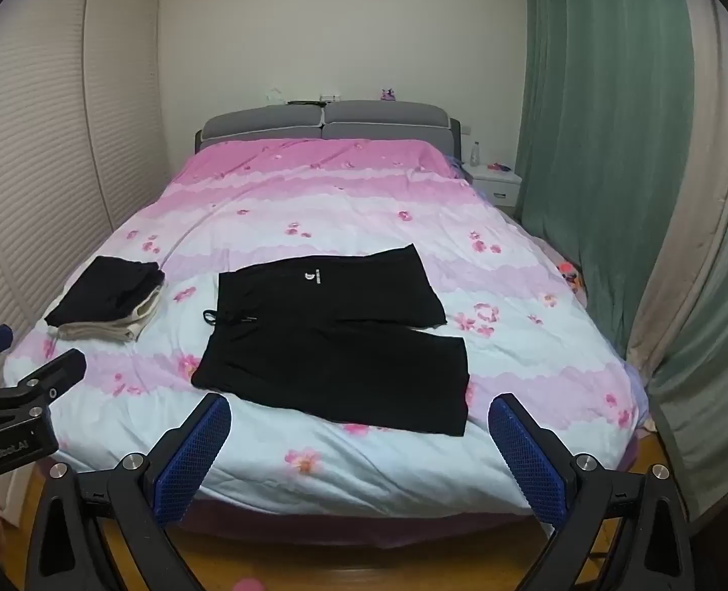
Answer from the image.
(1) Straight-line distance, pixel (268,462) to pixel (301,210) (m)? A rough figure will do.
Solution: 0.9
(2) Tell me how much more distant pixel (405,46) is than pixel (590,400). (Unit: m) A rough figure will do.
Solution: 1.3
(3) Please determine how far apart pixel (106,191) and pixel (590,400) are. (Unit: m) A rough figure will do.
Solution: 2.4
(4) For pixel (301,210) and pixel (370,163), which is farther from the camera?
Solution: pixel (370,163)
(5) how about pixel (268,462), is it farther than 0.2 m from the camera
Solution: Yes
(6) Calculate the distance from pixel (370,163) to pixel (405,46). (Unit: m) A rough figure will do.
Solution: 1.2
